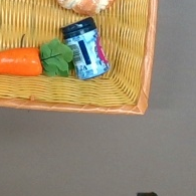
Question: How far do you reckon the surface at [93, 46] is from the small can at [86, 49]? Tell me briefly.
Answer: The surface at [93, 46] and the small can at [86, 49] are 9 millimetres apart.

Question: Could you estimate how far the small can at [86, 49] is from the camera? Tell me briefly.
Answer: From the lens, the small can at [86, 49] is about 524 millimetres away.

Question: i need the depth for the surface at [117, 158]
Tell me briefly.
Answer: The depth of the surface at [117, 158] is 614 millimetres.

Question: The surface at [178, 127] to the surface at [78, 75], how far? Tell me briefly.
Answer: distance from the surface at [178, 127] to the surface at [78, 75] is roughly 178 millimetres

Question: Guess how far the surface at [93, 46] is from the lens. Tell me briefly.
Answer: In this image, the depth of the surface at [93, 46] is roughly 525 millimetres.

Question: What's the z-distance of the surface at [123, 127] from the camera? Tell me briefly.
Answer: The depth of the surface at [123, 127] is 603 millimetres.

Question: Depth to the surface at [143, 12], please. Tell me briefly.
Answer: The z-distance from the camera to the surface at [143, 12] is 517 millimetres.

